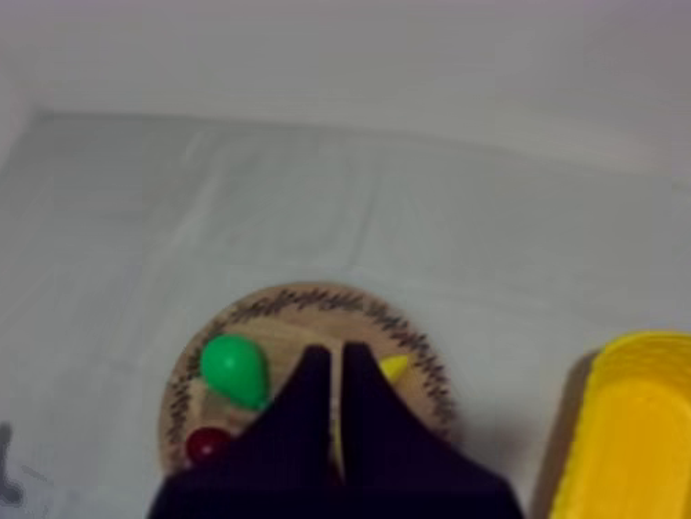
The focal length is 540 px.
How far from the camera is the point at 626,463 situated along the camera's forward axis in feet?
1.430

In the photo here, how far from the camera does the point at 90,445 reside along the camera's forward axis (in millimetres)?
534

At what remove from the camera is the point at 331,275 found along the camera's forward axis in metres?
0.585

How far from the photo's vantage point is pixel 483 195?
0.604m

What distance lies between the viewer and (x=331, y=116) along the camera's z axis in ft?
2.229

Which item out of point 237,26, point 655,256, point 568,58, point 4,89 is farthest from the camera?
point 4,89

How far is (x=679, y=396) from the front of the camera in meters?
0.451

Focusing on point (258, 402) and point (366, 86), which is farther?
point (366, 86)

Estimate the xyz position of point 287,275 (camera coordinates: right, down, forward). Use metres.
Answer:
(-0.064, 0.018, 0.594)

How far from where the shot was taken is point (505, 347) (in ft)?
1.693

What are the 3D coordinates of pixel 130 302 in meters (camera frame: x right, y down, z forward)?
(-0.261, 0.052, 0.613)

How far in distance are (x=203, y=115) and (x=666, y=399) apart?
2.277ft

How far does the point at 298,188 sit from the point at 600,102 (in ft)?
1.211

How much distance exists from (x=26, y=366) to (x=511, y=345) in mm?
585

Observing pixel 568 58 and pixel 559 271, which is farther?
pixel 559 271

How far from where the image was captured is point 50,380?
0.580 metres

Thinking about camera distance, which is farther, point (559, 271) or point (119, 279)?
point (119, 279)

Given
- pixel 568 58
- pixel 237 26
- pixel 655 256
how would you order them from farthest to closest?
1. pixel 237 26
2. pixel 655 256
3. pixel 568 58

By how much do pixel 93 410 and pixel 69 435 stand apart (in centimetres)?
4.5

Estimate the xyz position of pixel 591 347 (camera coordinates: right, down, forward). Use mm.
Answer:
(249, 89, 499)

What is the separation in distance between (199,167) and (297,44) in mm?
217

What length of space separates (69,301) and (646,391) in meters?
0.683

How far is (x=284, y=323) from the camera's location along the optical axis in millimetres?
561
